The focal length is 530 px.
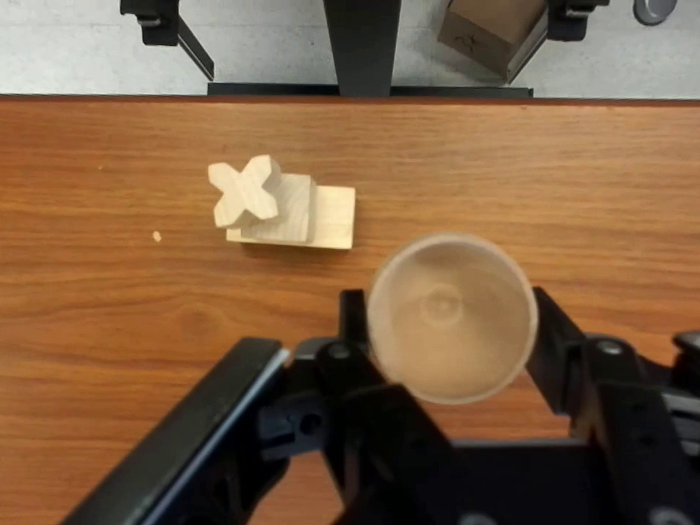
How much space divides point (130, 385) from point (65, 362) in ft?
0.127

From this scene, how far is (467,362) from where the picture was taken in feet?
0.509

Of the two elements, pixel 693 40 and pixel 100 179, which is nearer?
pixel 100 179

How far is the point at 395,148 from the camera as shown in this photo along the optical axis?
28.8cm

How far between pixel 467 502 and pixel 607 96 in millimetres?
1107

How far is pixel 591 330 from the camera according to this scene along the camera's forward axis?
0.942ft

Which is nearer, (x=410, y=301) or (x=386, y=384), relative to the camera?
(x=386, y=384)

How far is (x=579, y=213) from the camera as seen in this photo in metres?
0.283

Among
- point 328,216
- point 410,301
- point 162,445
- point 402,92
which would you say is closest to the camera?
point 162,445

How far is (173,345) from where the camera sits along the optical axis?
29.5 centimetres

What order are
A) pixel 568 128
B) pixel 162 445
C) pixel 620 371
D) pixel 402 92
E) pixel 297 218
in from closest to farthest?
pixel 162 445 → pixel 620 371 → pixel 297 218 → pixel 568 128 → pixel 402 92

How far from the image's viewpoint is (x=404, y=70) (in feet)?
3.462

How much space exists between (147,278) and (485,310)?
0.667ft

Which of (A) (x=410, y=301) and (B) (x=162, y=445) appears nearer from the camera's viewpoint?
(B) (x=162, y=445)

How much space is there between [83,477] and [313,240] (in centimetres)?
18.9

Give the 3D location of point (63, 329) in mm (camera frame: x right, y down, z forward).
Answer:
(-159, 37, 299)

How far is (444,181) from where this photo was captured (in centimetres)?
28.7

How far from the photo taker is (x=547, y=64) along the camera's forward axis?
1.014 m

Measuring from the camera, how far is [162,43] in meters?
0.365

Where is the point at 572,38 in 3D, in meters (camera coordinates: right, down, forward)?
(0.141, -0.142, 0.337)

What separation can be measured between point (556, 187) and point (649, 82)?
0.910 metres

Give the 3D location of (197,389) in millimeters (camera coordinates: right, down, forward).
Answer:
(-31, 26, 110)

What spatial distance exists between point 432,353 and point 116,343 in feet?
0.679
